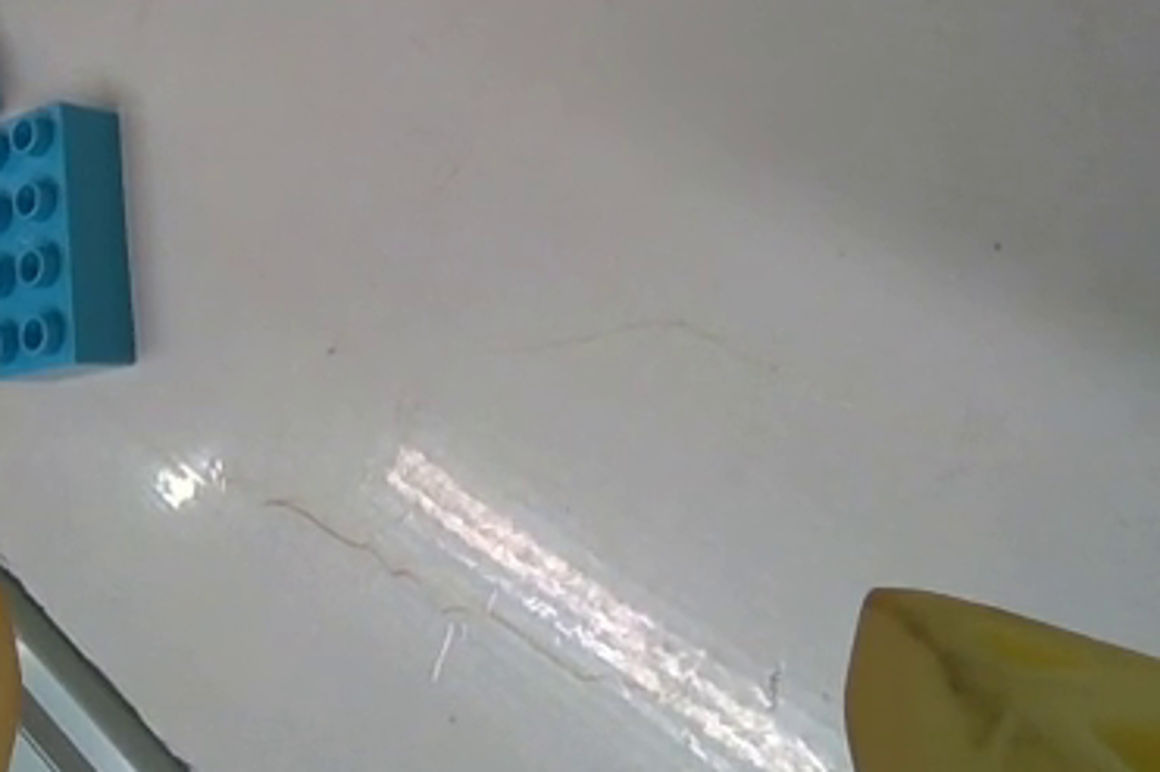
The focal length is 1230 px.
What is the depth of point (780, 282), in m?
0.214
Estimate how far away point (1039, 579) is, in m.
0.186
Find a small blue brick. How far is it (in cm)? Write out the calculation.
Location: (51, 276)
Opposite edges: (39, 112), (59, 370)
Size in the image = √((59 − 39)² + (370 − 112)²) = 259 px
Real size ≈ 6.1 cm
Depth = focal length × real size ÷ size in the image = 1230 × 6.1 ÷ 259 = 29.0 cm
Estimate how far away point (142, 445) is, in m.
0.293
